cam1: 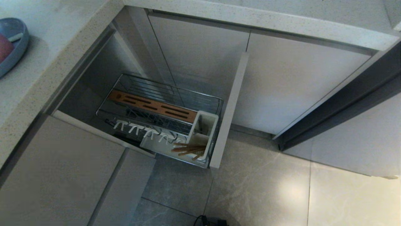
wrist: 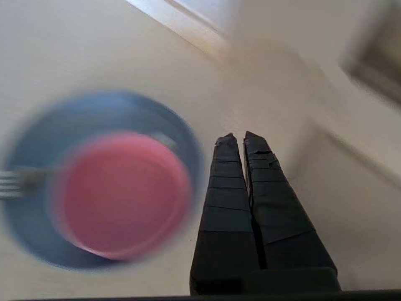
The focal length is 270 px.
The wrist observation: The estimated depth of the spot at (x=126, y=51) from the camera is 16.4 in.
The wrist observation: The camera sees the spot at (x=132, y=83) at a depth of 15.3 in.
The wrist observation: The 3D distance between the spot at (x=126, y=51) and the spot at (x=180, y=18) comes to 4.1 in.
